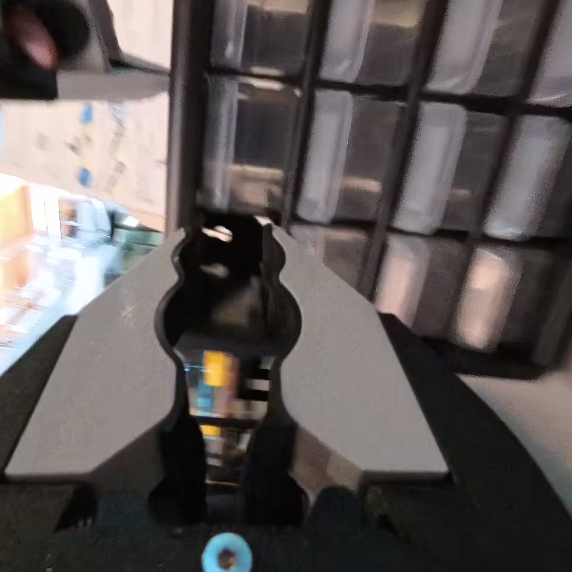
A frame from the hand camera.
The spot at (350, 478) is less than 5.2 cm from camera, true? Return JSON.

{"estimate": false}

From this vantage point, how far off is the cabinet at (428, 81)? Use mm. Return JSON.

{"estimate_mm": 182}

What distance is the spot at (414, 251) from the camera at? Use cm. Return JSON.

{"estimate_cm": 20.2}

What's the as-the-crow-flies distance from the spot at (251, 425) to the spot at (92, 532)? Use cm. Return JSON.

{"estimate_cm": 265.1}

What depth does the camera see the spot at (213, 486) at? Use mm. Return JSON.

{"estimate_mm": 1314}

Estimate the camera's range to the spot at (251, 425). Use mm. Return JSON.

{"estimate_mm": 2560}

